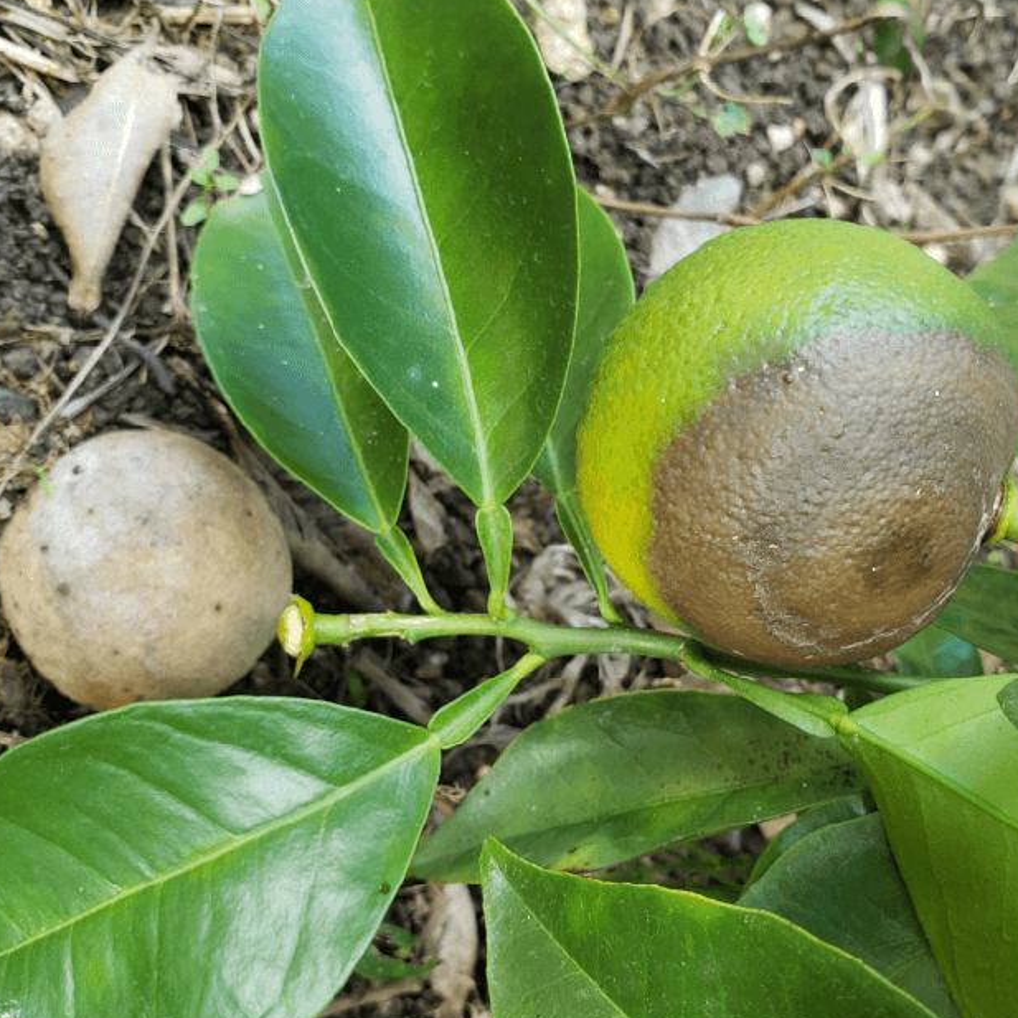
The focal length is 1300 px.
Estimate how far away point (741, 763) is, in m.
0.214
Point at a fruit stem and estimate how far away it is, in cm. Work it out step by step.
Location: (553, 642)
Opposite edges: (281, 622), (924, 682)
Apparent size = √((924 - 281)² + (682 - 622)²) = 646 px
True size ≈ 10.0 cm
Depth = focal length × true size / apparent size = 1300 × 10.0 / 646 = 20.1 cm
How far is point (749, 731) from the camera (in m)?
0.216
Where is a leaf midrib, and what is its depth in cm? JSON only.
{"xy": [221, 848], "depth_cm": 18.1}
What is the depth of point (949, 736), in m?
0.173
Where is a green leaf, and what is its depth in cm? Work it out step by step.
Location: (636, 782)
Opposite edges: (421, 842), (834, 743)
Apparent size = √((834 - 421)² + (842 - 743)²) = 425 px
True size ≈ 7.0 cm
Depth = focal length × true size / apparent size = 1300 × 7.0 / 425 = 21.4 cm
